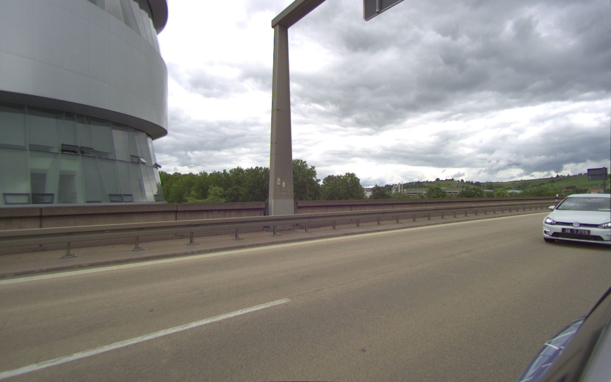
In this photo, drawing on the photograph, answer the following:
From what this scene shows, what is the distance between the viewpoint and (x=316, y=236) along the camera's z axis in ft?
32.7

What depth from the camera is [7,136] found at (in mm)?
20854

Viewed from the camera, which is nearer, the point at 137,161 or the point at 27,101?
the point at 27,101

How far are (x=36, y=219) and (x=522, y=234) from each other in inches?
554

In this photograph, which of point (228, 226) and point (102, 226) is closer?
point (102, 226)

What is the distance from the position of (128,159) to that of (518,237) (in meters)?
30.2

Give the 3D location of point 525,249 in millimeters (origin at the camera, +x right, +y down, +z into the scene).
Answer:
(5671, 1520, 8009)

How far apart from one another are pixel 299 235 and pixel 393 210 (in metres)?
5.35

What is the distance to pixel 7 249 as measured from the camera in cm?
688

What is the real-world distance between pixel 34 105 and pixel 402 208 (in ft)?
83.7

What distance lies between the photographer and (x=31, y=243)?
611 cm

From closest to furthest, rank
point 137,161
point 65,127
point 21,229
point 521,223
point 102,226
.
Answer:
point 21,229
point 102,226
point 521,223
point 65,127
point 137,161

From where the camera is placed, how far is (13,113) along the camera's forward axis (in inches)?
842

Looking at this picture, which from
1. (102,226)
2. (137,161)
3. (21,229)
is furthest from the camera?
(137,161)

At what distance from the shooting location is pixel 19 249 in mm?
6991

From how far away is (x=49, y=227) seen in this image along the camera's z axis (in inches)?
288

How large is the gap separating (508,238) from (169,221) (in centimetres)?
1024

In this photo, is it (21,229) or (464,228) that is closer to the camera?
(21,229)

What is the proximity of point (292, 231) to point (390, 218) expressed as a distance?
6533mm

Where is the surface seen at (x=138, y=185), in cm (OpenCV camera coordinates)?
(-1538, -18, 2976)

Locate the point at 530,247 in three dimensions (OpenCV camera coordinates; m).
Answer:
(6.07, 1.53, 8.36)

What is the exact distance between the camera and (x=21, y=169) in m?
21.0

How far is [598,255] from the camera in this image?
7.39 meters
